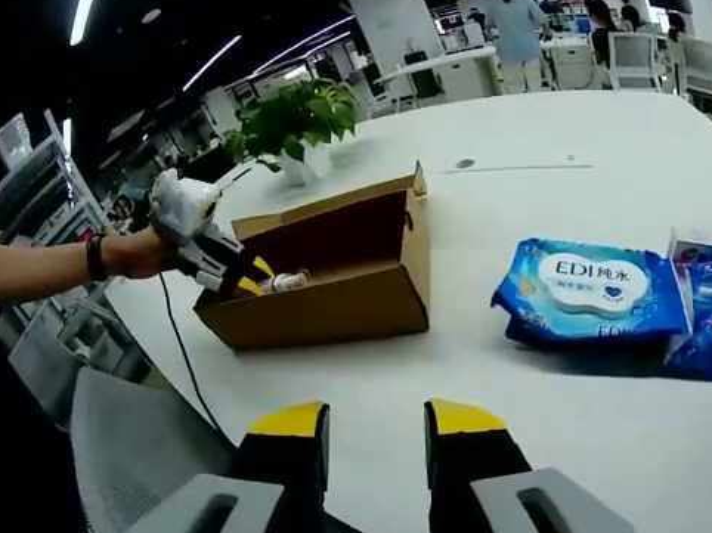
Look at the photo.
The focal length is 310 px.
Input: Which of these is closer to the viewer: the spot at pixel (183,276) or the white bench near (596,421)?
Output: the white bench near (596,421)
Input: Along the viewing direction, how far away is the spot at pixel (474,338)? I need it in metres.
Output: 0.278 metres
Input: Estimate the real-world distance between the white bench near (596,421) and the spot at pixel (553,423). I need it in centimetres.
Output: 3.7 centimetres
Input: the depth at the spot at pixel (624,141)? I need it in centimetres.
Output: 41.1 centimetres
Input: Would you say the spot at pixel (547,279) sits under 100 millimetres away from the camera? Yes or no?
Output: no
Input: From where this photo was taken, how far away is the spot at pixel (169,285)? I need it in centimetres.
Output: 75.3 centimetres
